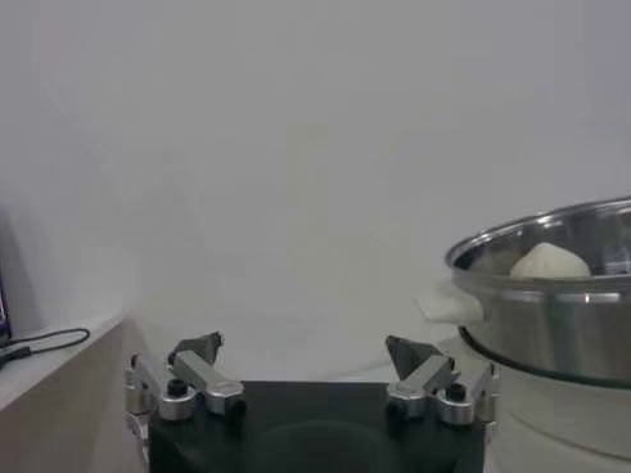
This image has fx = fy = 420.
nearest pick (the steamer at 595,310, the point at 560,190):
the steamer at 595,310
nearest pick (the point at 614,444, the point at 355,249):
the point at 614,444
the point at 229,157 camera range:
68.6 centimeters
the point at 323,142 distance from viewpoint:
68.5 centimeters
